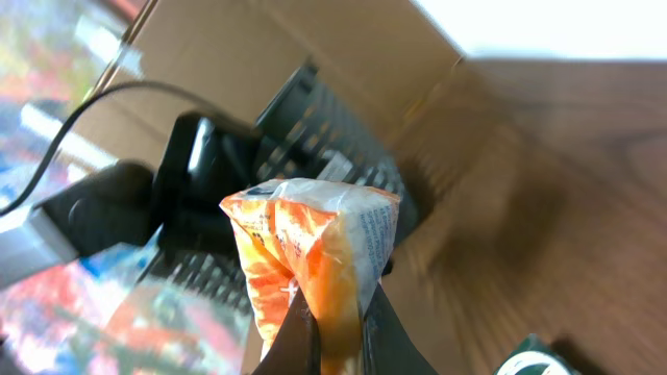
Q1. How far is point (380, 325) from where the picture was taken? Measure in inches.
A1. 2.7

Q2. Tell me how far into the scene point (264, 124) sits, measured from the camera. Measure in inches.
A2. 16.0

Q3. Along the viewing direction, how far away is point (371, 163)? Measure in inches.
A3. 19.2

